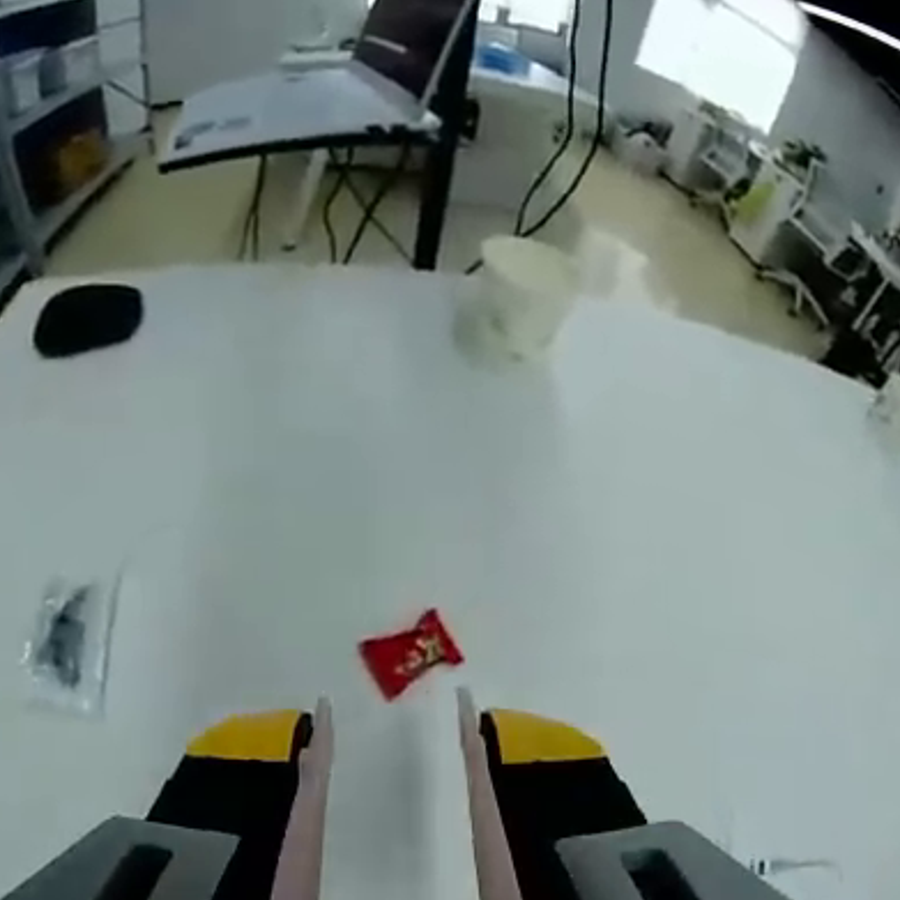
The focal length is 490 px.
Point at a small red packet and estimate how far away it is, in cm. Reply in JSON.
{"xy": [397, 659], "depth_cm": 21.9}
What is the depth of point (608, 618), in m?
0.251
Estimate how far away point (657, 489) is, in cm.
30.5
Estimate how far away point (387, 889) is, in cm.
16.6
